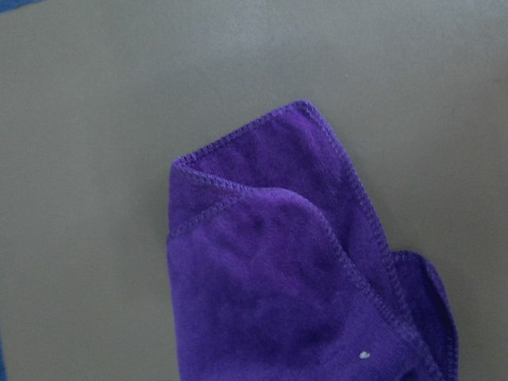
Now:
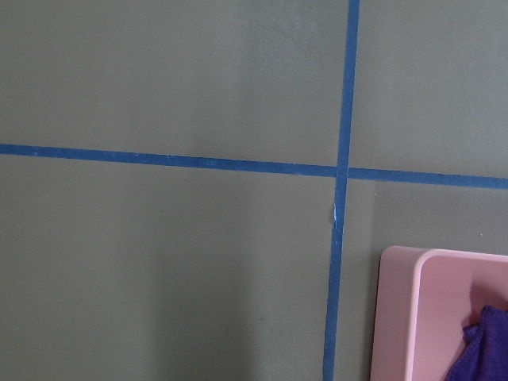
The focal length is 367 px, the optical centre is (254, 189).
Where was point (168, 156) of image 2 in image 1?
out of view
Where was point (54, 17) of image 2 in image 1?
out of view
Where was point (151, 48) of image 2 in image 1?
out of view
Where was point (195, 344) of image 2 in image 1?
[414, 150]
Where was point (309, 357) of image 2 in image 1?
out of view
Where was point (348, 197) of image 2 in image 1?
out of view
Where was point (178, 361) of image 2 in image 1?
[398, 183]
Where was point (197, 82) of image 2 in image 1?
out of view
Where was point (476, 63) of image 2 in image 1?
out of view
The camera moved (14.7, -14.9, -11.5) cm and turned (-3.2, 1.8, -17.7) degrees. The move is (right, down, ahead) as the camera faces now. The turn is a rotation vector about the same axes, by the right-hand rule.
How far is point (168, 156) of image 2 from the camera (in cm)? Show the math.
Same point in image 1: out of view, so can't triangulate
Estimated depth ≈ 34.4 cm
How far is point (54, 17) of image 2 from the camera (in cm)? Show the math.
Same point in image 1: out of view, so can't triangulate
Estimated depth ≈ 35.2 cm
